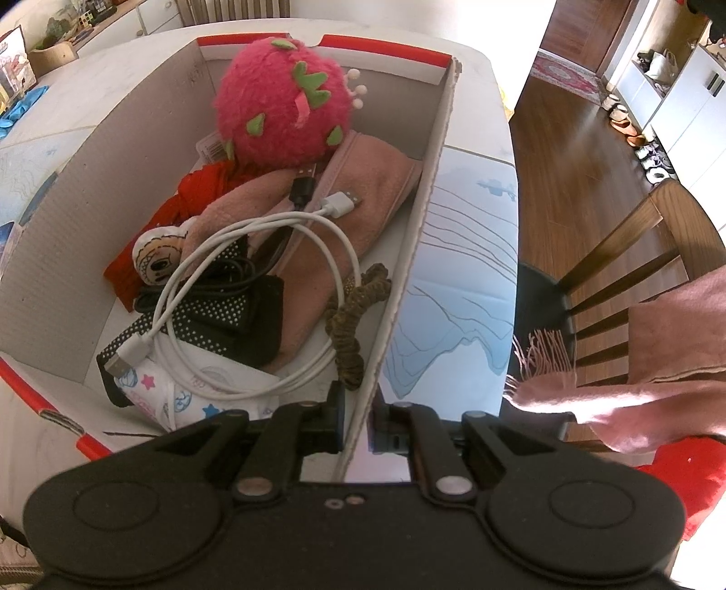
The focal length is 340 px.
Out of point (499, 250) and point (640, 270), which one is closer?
point (499, 250)

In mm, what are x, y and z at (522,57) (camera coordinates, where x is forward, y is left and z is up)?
(905, -611, 939)

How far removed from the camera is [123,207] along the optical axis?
0.650 ft

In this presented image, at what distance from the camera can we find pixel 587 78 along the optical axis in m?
2.00

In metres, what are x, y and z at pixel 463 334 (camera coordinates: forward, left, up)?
(0.220, -0.069, -0.018)

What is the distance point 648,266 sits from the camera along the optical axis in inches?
13.95

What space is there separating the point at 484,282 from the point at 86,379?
30.8cm

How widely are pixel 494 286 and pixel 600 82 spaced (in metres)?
3.48

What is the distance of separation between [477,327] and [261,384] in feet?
0.48

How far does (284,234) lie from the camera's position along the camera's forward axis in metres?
0.20

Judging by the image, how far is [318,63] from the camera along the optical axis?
16.3 cm

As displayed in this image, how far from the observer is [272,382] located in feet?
0.62

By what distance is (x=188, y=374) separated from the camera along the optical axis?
0.553 ft

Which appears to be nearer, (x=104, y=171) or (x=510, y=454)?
(x=510, y=454)

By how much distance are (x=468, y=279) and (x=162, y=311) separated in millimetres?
202

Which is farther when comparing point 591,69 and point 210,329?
point 591,69

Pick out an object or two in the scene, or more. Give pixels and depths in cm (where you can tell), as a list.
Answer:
- black cable (300, 189)
- black dotted pouch (213, 318): 18.0 cm
- coiled white cable (254, 291)
- pink strawberry plush (284, 105): 16.1 cm
- white patterned cloth (182, 400): 16.0 cm
- brown scrunchie (359, 313)

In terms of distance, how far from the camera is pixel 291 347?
19.7cm
